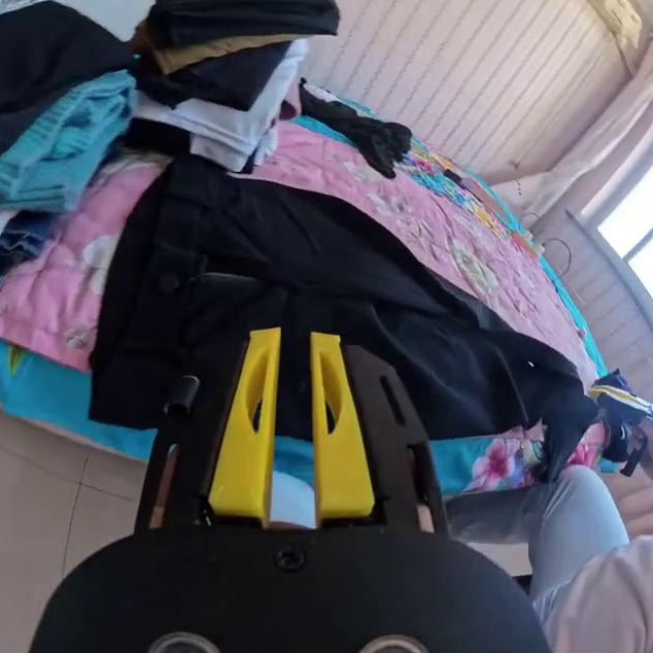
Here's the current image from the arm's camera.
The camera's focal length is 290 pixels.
closer to camera: the spot at pixel (115, 556) or the spot at pixel (481, 278)?
The spot at pixel (115, 556).

closer to camera: the spot at pixel (349, 79) or the spot at pixel (434, 131)?
The spot at pixel (349, 79).

Compute the norm of the vector from the spot at pixel (434, 131) to the spot at pixel (438, 97).
Approximately 0.23 m.

